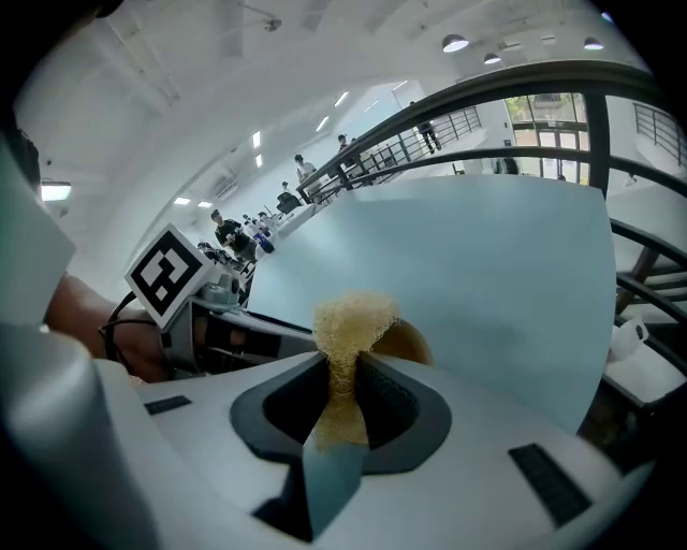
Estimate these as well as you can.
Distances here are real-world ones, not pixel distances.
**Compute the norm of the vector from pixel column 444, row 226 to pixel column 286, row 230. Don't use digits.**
one hundred sixty-six centimetres

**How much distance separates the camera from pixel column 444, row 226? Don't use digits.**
twenty-nine centimetres

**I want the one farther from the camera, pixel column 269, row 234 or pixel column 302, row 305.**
pixel column 269, row 234

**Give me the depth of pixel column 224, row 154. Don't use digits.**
one hundred eighty-five centimetres

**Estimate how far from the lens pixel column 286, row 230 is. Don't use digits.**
one hundred sixty-eight centimetres

